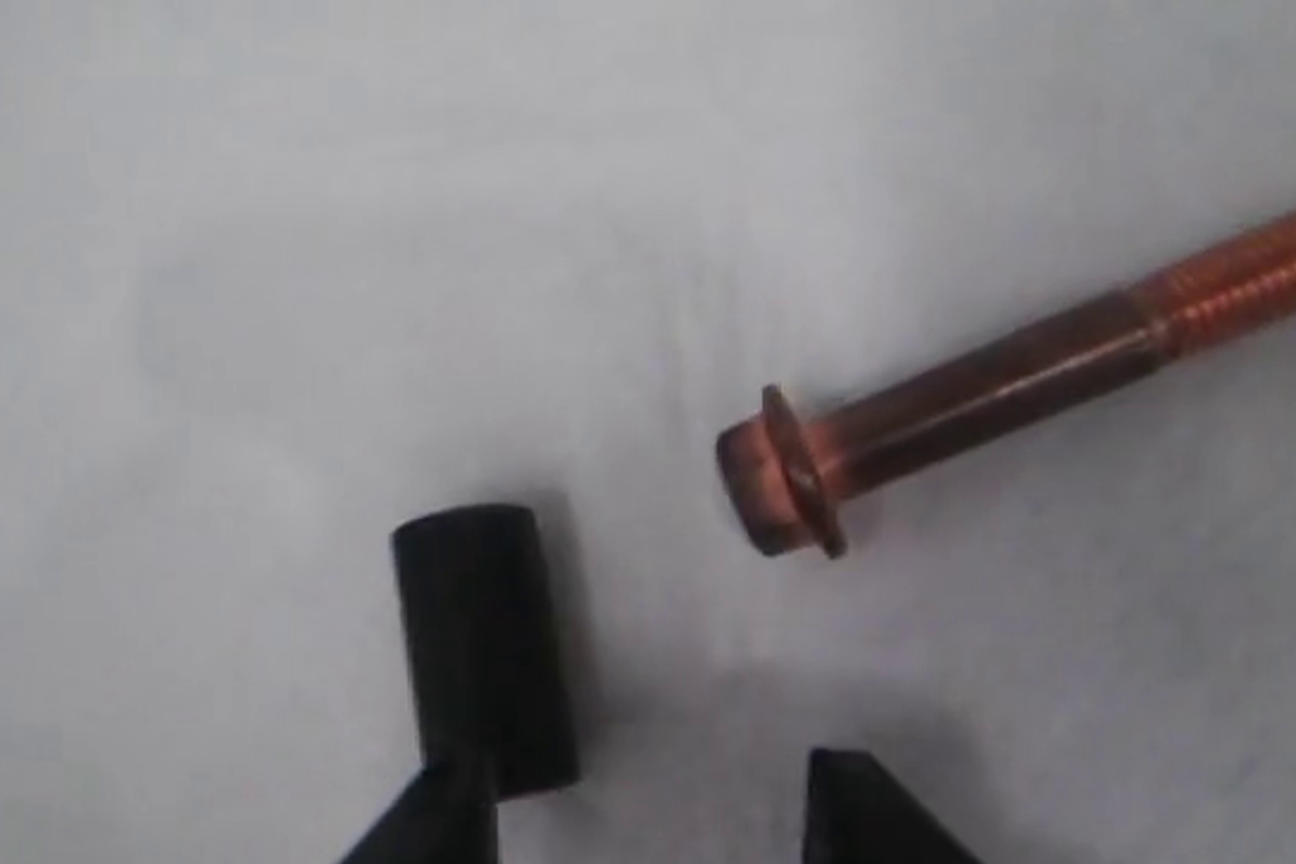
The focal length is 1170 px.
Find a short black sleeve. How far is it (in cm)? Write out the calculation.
Location: (489, 641)
Edge pixels: (461, 509), (509, 798)
Size in pixels = √((509 − 461)² + (798 − 509)²) = 293 px
True size ≈ 3.6 cm
Distance from the camera = focal length × true size ÷ size in pixels = 1170 × 3.6 ÷ 293 = 14.4 cm
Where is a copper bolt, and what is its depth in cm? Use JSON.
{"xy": [1016, 379], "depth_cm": 13.2}
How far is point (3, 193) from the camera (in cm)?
19.5
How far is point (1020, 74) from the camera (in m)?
0.144
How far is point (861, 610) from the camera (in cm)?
14.2
